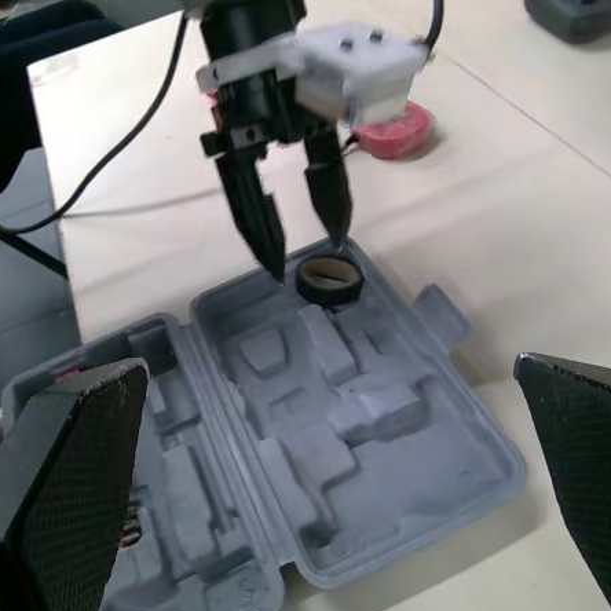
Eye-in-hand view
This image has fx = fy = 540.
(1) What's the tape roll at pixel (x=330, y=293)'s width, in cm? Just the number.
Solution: 4.5
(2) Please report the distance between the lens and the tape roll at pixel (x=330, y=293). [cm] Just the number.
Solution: 34.1
